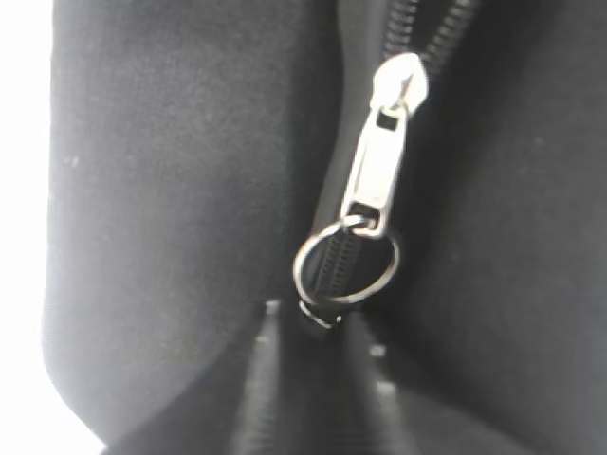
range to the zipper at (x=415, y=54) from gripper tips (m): 0.076
